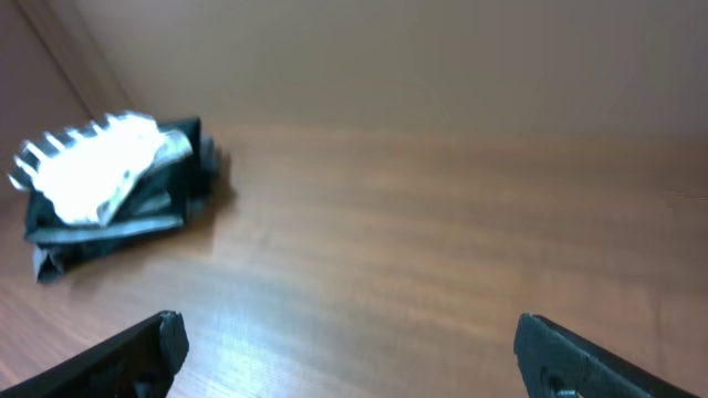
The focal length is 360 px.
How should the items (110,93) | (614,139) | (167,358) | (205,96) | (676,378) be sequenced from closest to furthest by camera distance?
1. (167,358)
2. (676,378)
3. (614,139)
4. (205,96)
5. (110,93)

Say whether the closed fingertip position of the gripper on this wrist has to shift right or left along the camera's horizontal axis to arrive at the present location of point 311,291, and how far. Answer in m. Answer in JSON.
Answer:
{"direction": "left", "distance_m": 0.046}

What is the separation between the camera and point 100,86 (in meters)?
0.927

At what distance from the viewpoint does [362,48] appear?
1.953ft

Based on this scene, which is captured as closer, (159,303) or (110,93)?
(159,303)

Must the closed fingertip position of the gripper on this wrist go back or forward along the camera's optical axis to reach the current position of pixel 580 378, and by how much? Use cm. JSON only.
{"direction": "back", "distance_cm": 2.4}

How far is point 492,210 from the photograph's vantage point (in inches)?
18.18

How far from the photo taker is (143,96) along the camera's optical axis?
91.7 cm

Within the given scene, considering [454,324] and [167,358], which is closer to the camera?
[167,358]

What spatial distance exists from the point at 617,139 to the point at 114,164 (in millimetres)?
741

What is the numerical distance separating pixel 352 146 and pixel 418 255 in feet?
0.968

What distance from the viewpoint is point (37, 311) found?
0.480 metres

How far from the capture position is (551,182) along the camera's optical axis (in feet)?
1.577

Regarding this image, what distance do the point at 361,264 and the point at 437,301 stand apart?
10.2 cm

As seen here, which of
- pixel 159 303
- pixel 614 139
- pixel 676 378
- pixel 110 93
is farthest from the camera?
pixel 110 93

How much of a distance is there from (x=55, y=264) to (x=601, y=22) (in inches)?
32.00

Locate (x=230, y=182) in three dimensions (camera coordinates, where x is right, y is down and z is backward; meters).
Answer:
(-0.216, -0.027, -0.646)

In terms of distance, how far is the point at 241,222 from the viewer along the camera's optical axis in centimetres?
54.7

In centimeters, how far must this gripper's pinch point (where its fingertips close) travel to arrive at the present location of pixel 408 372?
26.5

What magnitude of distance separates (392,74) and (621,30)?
0.312 meters

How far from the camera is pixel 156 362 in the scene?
8.2 centimetres

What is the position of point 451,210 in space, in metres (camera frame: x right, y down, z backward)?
(0.134, 0.017, -0.477)

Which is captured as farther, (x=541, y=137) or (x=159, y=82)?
(x=159, y=82)

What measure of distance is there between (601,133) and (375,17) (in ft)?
1.261

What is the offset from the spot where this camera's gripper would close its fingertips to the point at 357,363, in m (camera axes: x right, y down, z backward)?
(0.007, 0.122, -0.244)

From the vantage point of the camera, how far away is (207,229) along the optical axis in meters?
0.551

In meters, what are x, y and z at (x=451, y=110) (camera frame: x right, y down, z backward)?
(0.171, -0.148, -0.605)
